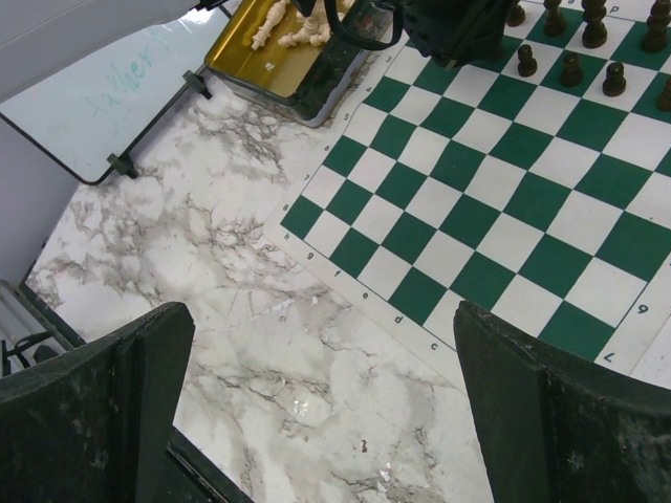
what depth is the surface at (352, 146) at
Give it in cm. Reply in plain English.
The surface at (352, 146) lies at roughly 45.3 centimeters from the camera.
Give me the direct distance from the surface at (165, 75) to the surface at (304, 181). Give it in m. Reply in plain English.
Going straight from the surface at (165, 75) to the surface at (304, 181) covers 0.269 meters.
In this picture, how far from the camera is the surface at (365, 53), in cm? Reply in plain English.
The range from the camera to the surface at (365, 53) is 48.0 centimeters.
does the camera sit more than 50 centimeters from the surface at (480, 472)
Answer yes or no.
No.
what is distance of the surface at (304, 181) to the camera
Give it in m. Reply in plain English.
The surface at (304, 181) sits 0.470 meters from the camera.
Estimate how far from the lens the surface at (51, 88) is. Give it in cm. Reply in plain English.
Along the camera's viewing axis, the surface at (51, 88) is 56.9 centimeters out.
